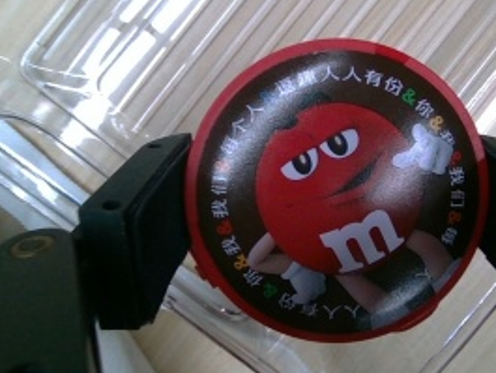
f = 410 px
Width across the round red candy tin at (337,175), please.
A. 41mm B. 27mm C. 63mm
C. 63mm
